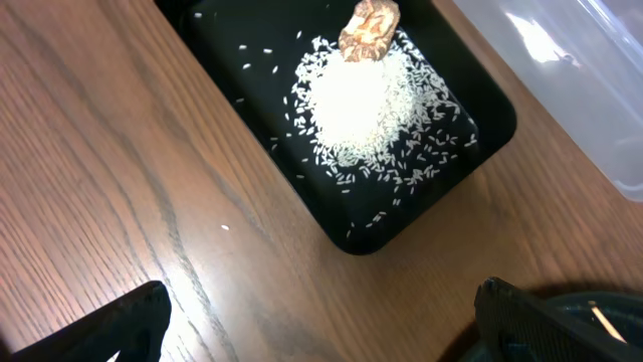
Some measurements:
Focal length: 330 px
1. Estimate the distance from the camera to the surface at <454, 231>. (Unit: millimetres) Leave out the unit.
287
2. The surface at <589, 113>: less than 460 millimetres from camera?
yes
3. Say whether the surface at <478, 122> is located less than 500 millimetres from the camera that shot this.
yes
4. How far from the camera would you say the surface at <551, 324> is (millimetres)? Leave out the unit.
66
5. How far away does the surface at <547, 269> sit from the point where this was shot (millimetres)? Leave out the unit.
293
6. what is distance of the surface at <148, 258> to the camera
(Unit: millimetres) Leave out the unit.
256
